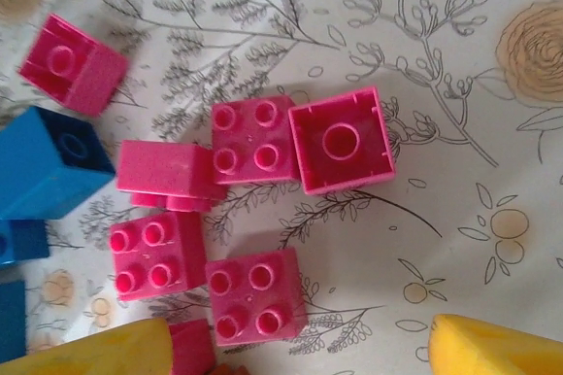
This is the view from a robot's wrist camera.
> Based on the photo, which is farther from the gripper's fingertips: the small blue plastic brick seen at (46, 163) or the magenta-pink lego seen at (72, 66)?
the magenta-pink lego
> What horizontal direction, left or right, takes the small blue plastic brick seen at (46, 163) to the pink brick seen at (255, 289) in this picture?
right
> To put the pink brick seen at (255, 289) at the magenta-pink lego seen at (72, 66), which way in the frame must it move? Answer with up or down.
up
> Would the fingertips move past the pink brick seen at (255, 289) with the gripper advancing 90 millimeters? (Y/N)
Y
